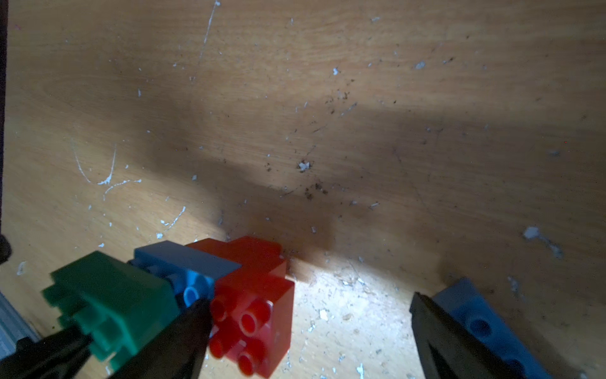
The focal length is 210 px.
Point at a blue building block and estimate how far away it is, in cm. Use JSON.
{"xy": [190, 267], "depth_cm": 9.8}
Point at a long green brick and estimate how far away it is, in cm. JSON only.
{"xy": [110, 297], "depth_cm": 8.3}
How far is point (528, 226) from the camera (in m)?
0.095
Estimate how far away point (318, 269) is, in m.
0.135
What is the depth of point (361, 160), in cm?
12.3
